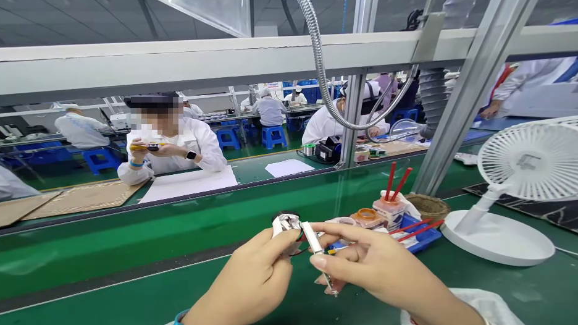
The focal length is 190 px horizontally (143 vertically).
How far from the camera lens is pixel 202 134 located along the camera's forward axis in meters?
0.939

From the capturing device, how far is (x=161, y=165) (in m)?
0.957

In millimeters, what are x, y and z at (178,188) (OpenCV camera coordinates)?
(-464, 143, 759)

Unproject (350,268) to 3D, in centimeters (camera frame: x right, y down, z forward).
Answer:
(4.9, 11.1, 14.4)

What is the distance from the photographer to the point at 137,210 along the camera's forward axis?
620mm

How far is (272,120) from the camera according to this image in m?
3.692

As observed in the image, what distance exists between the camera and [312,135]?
53.75 inches

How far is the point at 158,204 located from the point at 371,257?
751 millimetres

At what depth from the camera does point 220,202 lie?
75.6cm

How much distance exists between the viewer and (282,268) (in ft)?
0.538

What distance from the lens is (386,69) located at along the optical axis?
2.209 ft

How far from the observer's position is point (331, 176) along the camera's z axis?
1.071 m

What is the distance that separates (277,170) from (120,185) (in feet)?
2.567

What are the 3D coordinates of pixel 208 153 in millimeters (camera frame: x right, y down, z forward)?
(-396, -59, 925)
